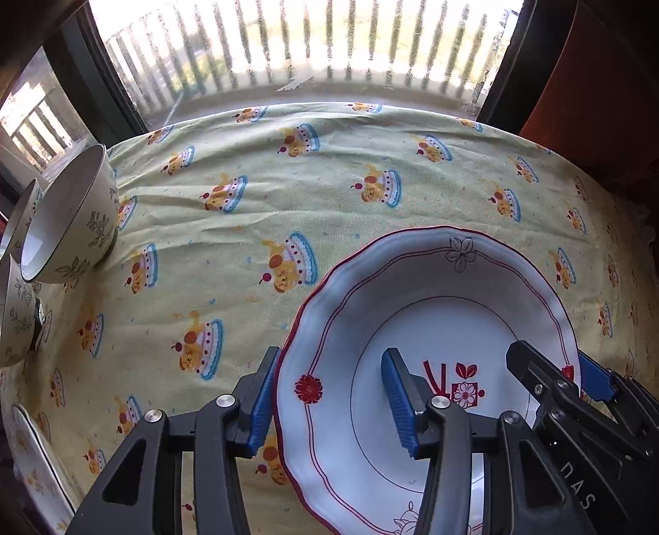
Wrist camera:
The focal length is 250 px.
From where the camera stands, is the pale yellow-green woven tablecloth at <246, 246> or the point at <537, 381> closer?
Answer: point at <537, 381>
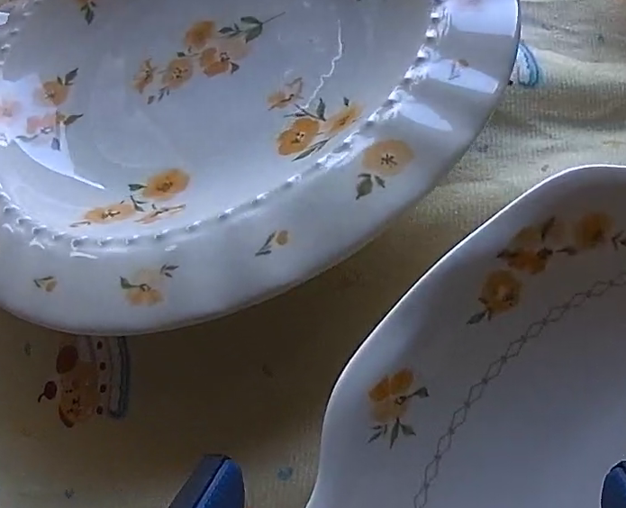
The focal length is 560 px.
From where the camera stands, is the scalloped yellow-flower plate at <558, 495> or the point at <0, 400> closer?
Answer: scalloped yellow-flower plate at <558, 495>
